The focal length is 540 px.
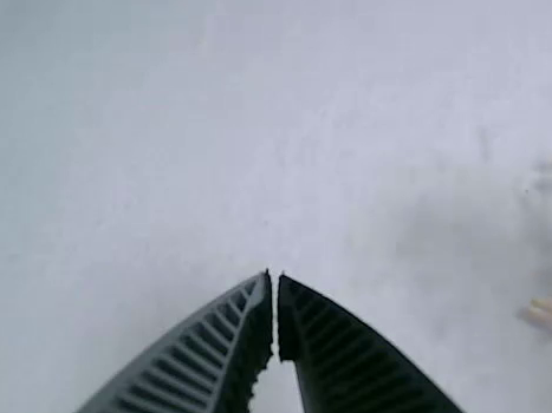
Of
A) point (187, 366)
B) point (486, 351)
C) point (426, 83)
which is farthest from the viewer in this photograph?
point (426, 83)

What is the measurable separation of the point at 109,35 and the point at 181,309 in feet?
0.733

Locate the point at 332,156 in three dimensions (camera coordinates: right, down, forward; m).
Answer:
(0.027, -0.024, 0.254)

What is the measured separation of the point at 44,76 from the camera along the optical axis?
365mm

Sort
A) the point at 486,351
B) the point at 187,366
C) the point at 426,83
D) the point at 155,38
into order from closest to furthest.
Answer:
the point at 187,366 → the point at 486,351 → the point at 426,83 → the point at 155,38

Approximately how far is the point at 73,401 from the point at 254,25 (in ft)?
0.744

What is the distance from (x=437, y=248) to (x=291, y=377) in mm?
77

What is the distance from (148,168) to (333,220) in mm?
110

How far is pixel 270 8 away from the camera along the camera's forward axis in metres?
0.332

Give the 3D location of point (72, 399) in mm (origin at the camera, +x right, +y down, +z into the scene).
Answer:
(-85, 81, 233)

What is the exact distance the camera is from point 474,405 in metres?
0.185

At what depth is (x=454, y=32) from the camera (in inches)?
10.72

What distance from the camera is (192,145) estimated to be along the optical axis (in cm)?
28.7

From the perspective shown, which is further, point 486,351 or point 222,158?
point 222,158

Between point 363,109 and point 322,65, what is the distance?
43 mm

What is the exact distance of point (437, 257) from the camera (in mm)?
214

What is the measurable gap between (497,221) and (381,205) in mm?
47

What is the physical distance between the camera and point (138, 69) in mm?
338

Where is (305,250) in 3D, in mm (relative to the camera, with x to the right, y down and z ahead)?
(13, 19, 233)

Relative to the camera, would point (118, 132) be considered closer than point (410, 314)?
No

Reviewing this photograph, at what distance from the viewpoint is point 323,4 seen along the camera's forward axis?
0.318 metres

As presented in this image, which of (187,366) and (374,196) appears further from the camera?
(374,196)

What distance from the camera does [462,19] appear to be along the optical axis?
275 millimetres
